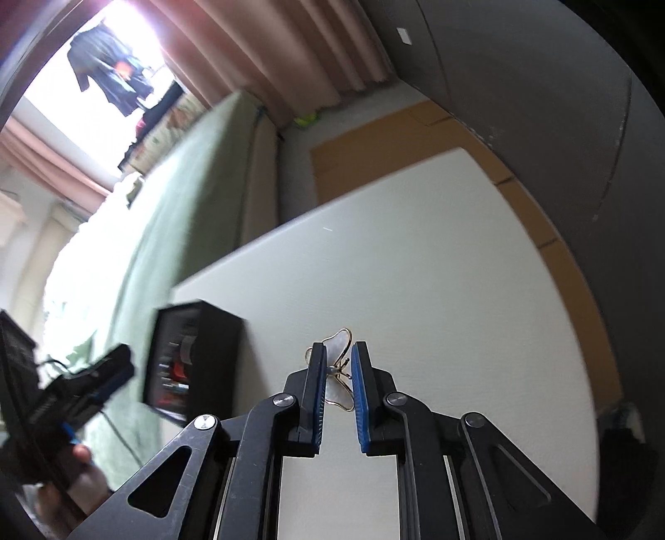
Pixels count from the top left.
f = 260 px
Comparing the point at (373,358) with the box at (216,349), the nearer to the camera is the point at (373,358).
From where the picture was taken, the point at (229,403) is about 20.4 centimetres away.
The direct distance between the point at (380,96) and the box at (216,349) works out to 147.6 centimetres.
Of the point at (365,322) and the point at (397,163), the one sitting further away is the point at (397,163).
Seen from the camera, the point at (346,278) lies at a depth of 20.8 centimetres.
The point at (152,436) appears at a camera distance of 24.9 centimetres.
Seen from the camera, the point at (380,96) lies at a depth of 111.9 centimetres.
